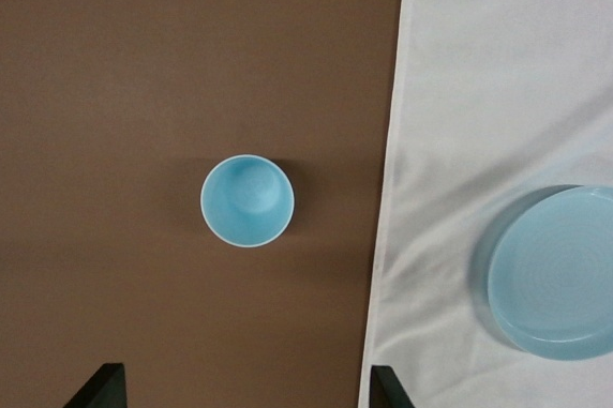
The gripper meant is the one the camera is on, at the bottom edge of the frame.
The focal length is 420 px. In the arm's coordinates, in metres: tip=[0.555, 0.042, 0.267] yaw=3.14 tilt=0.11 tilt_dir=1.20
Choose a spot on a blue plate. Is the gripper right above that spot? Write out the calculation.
Blue plate: pixel (550, 283)
Where the gripper would land: (273, 241)
Gap right in the picture ≈ 0.285 m
Gap up in the picture ≈ -0.049 m
Picture right, in the arm's axes = (cos(yaw), sin(yaw)) = (cos(3.14), sin(3.14)) = (-1.000, 0.002)
Picture up, in the arm's axes = (-sin(yaw), cos(yaw)) = (-0.002, -1.000)
Move = gap right · picture right + gap up · picture up = 0.285 · (-1.000, 0.002) + (-0.049) · (-0.002, -1.000) = (-0.285, 0.050) m
Target = tip + move = (0.555, 0.042) + (-0.285, 0.050) = (0.270, 0.092) m
Length of the move = √((-0.285)² + 0.050²) = 0.289 m
Lined up (within 0.02 m)? 0.289 ≥ 0.02, so no
